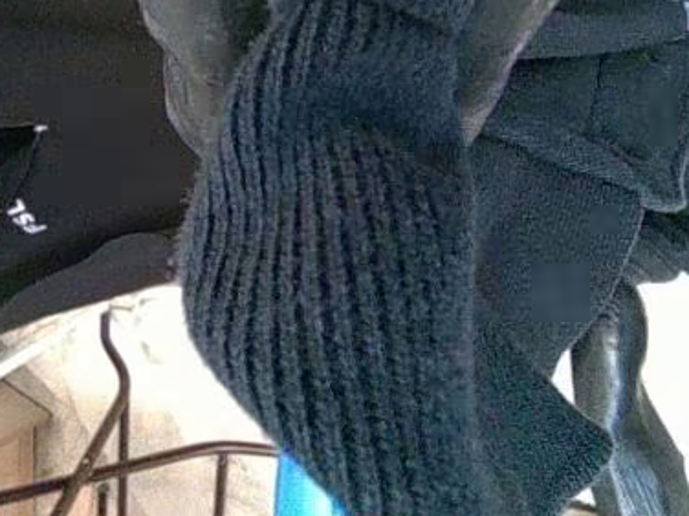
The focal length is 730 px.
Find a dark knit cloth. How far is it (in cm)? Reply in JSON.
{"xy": [336, 313], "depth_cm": 5.6}
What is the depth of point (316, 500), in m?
0.071
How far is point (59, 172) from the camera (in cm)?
75.5
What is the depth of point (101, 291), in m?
0.759
